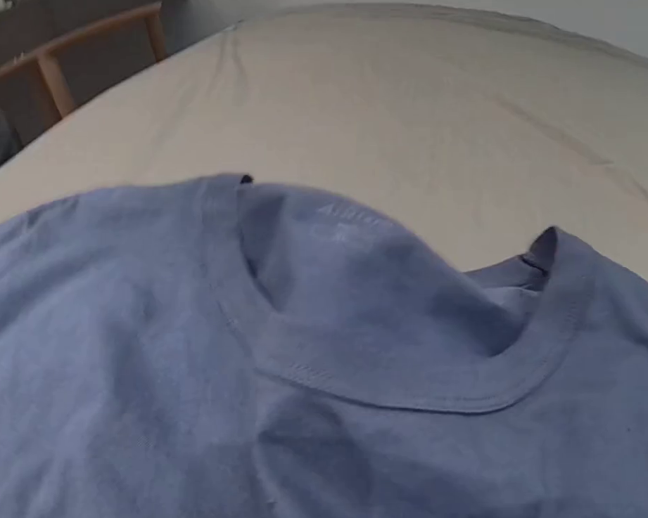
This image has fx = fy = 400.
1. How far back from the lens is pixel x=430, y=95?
34.0cm
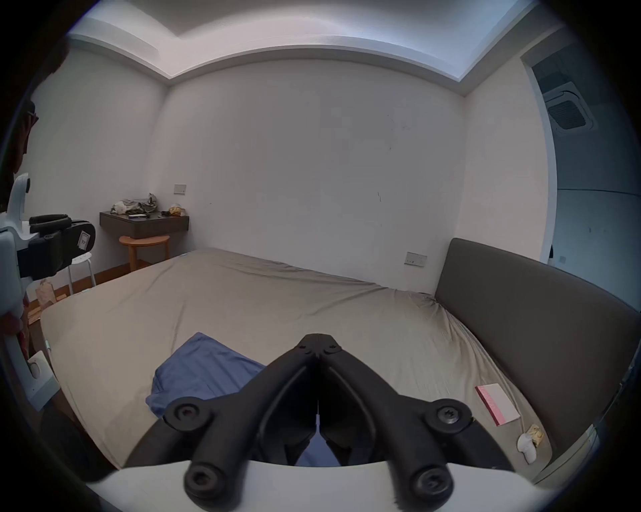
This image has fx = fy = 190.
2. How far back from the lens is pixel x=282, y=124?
123.3cm
